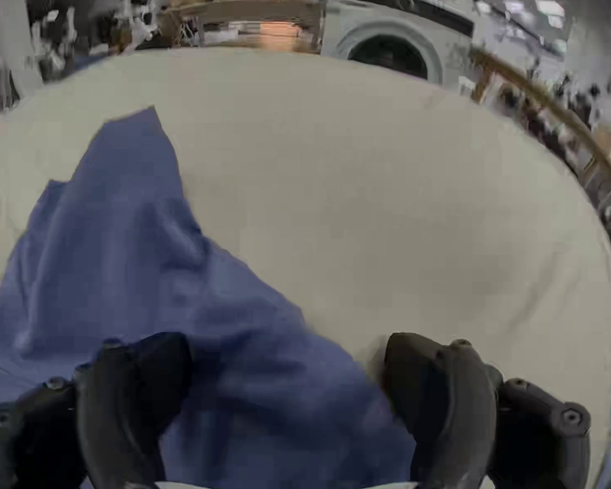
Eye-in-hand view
The point at <462, 58> and the point at <154, 65>: which of them is farther from the lens?
Answer: The point at <462, 58>
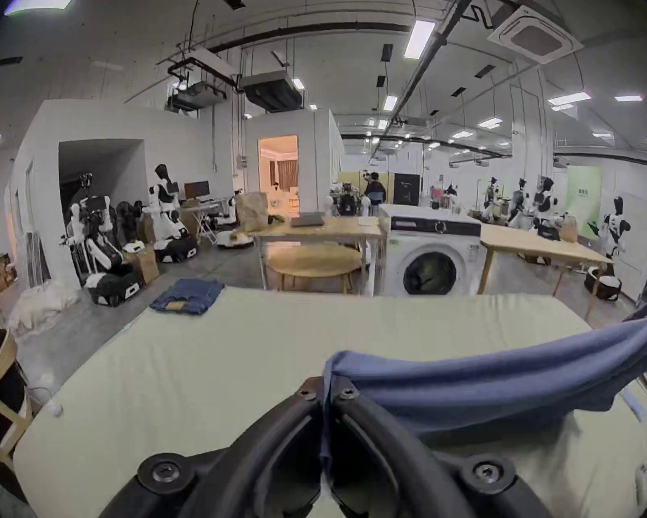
The point at <506, 258> and the point at <348, 266>: which of them is farther from the lens?
Answer: The point at <506, 258>
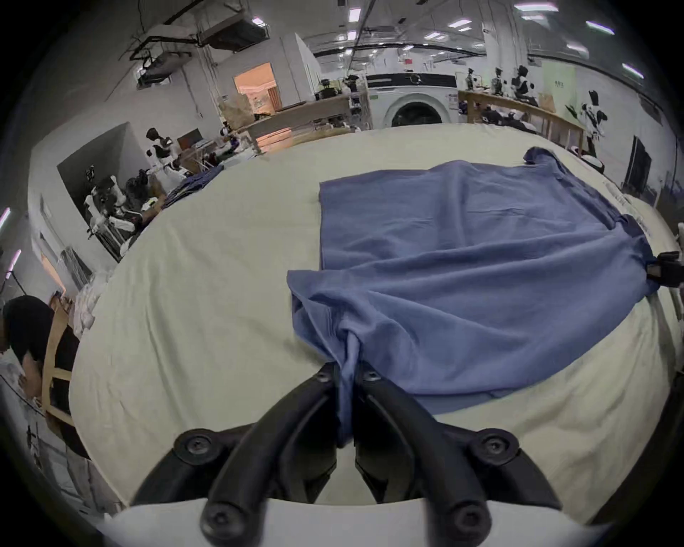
The point at <253, 113> and the point at <198, 207>: which of them is farther from the lens?
Answer: The point at <253, 113>
